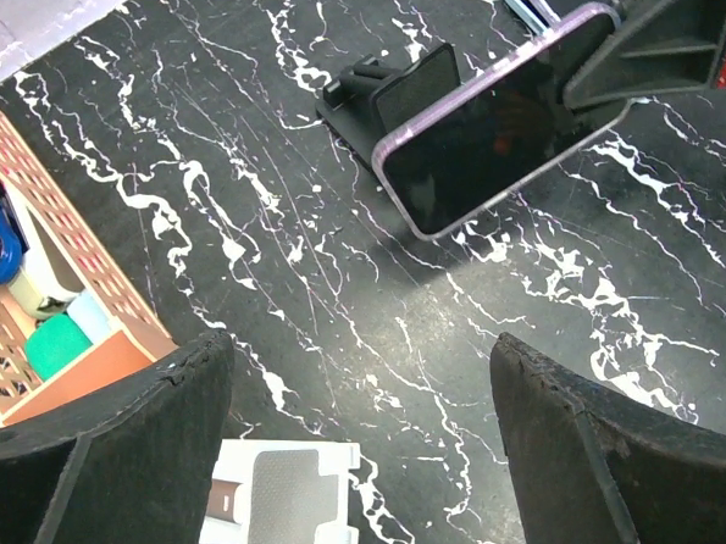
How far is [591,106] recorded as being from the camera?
31.0 cm

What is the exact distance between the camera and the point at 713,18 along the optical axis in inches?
10.60

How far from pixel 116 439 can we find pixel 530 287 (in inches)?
13.69

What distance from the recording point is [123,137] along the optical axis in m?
0.435

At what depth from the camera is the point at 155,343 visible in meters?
0.333

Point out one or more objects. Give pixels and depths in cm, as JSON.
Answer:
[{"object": "phone", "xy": [495, 134], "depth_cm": 29.4}]

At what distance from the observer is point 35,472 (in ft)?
0.200

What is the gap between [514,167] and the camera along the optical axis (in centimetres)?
31.3

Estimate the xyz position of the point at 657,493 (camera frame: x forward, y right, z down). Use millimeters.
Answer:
(64, 37, 28)

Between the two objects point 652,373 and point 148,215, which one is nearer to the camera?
point 652,373

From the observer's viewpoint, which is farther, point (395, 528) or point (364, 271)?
point (364, 271)

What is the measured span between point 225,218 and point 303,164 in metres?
0.075

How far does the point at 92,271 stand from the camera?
13.16 inches

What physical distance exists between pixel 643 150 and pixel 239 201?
322 mm

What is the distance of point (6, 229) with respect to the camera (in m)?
0.364

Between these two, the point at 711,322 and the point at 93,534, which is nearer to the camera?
the point at 93,534

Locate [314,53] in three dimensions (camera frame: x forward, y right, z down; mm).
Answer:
(452, -41, -187)

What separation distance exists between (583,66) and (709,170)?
0.200 metres
